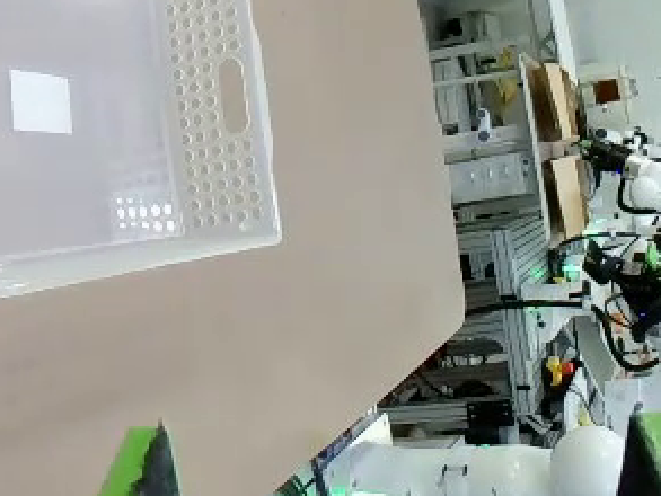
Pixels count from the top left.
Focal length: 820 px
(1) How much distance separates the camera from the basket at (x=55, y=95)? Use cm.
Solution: 46.7 cm
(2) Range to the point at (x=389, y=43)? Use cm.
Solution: 103.0 cm
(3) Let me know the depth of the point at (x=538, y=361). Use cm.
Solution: 261.8 cm
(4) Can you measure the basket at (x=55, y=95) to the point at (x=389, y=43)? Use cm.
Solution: 63.6 cm
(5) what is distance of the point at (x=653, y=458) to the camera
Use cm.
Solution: 11.6 cm
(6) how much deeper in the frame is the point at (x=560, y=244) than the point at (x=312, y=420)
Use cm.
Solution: 195.7 cm
